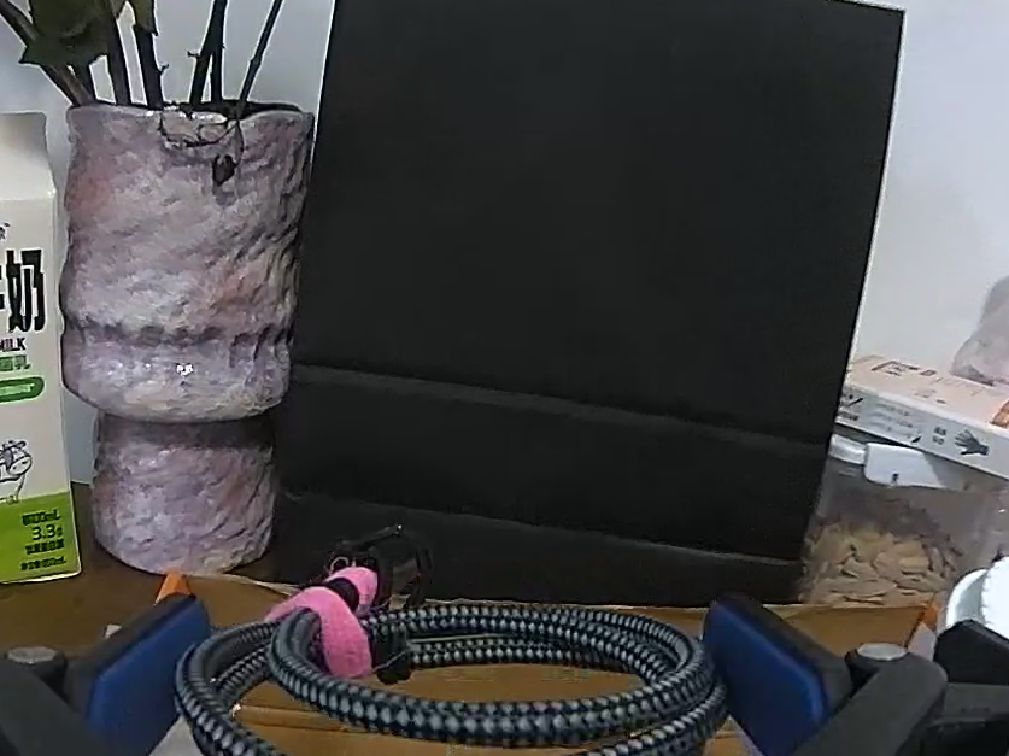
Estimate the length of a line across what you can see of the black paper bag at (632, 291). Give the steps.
Physical size: about 25.1 cm
Opposite edges: (302, 243), (854, 324)
Size in the image = sqrt((854 - 302)^2 + (324 - 243)^2) = 558 px
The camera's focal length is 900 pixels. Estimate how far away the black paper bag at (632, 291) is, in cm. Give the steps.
Distance from the camera = focal length * physical size / size in the image = 900 * 25.1 / 558 = 40.5 cm
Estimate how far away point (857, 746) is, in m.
0.076
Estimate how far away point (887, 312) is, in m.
0.490
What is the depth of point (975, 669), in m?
0.160
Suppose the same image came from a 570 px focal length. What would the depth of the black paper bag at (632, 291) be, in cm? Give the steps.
Distance from the camera = focal length * physical size / size in the image = 570 * 25.1 / 558 = 25.6 cm
